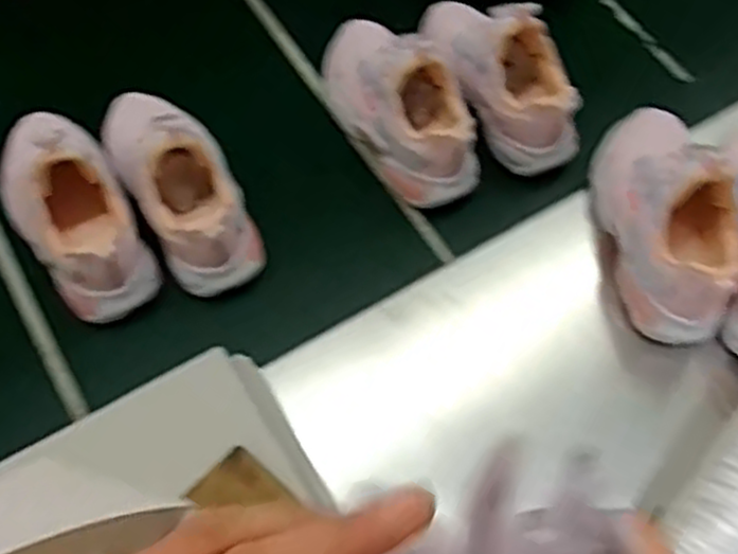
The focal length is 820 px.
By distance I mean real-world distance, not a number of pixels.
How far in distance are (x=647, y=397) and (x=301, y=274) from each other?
0.292 meters

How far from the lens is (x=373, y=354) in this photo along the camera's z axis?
61.6cm

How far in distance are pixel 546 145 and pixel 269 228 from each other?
0.257 m

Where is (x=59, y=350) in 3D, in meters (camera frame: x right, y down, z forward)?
(-0.243, 0.058, 0.647)

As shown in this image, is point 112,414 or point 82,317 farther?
point 82,317

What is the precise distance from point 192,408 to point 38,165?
0.207 meters

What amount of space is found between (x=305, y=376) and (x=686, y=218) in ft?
1.040

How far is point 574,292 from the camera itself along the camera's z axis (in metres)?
0.641

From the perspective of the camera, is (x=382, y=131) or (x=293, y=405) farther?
(x=382, y=131)

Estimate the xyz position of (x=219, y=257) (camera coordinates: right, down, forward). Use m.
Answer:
(-0.115, -0.015, 0.634)

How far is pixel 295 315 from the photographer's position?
65.6 cm

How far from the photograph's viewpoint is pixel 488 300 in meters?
0.638

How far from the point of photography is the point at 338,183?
2.444ft

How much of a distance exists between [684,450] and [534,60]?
1.134 feet

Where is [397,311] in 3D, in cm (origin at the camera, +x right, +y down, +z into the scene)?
(2.2, 2.7, 62.4)

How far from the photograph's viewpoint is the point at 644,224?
24.19 inches

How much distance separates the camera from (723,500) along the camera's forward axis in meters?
0.485

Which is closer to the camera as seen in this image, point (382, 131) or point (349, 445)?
point (349, 445)

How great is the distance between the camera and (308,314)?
0.655m

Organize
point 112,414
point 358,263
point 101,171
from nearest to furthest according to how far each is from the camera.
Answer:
point 112,414, point 101,171, point 358,263

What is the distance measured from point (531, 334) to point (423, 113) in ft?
0.720

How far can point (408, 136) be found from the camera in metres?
0.674

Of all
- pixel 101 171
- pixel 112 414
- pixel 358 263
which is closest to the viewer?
pixel 112 414
